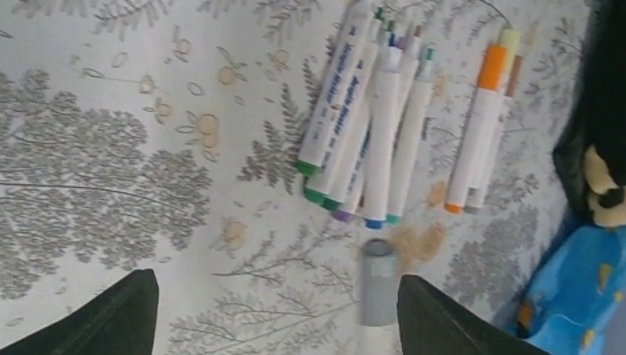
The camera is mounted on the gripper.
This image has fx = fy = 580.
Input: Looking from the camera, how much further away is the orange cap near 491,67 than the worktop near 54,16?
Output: Compared with the worktop near 54,16, the orange cap near 491,67 is farther from the lens by 0.206m.
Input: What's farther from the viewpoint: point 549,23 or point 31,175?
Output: Between point 549,23 and point 31,175, the one lying at greater depth is point 549,23.
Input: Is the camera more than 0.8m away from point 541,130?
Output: No.
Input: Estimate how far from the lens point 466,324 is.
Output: In this image, the depth of point 466,324 is roughly 0.105m.
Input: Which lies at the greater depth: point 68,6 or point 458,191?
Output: Depth comparison of point 68,6 and point 458,191: the farther is point 458,191.
